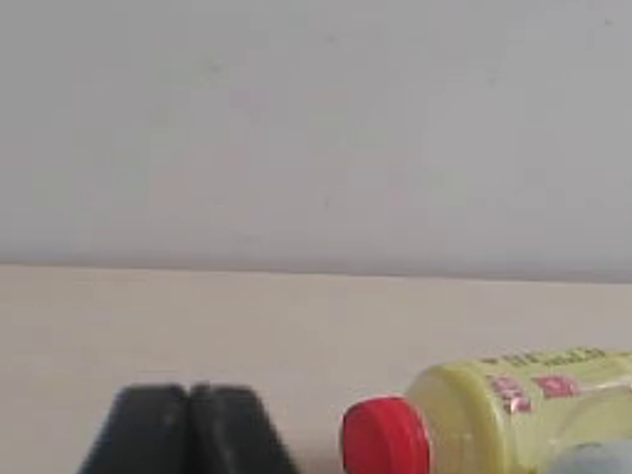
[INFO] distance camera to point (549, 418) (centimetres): 51.8
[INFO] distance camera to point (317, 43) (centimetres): 69.8
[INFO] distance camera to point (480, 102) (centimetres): 74.0
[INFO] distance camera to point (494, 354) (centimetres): 68.0
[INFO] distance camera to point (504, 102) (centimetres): 74.4
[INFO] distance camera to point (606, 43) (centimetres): 74.4
